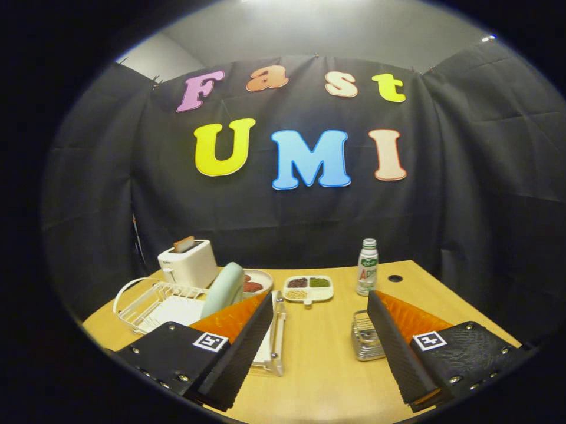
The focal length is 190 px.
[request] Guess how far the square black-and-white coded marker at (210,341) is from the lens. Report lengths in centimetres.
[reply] 6.7 cm
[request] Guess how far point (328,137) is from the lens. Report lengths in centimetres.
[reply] 83.3 cm
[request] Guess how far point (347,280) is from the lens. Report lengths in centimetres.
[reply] 64.1 cm
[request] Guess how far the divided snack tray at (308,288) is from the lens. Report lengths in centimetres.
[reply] 58.0 cm
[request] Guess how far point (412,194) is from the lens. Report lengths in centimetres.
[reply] 81.6 cm
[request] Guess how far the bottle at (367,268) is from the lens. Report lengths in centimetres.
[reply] 48.3 cm
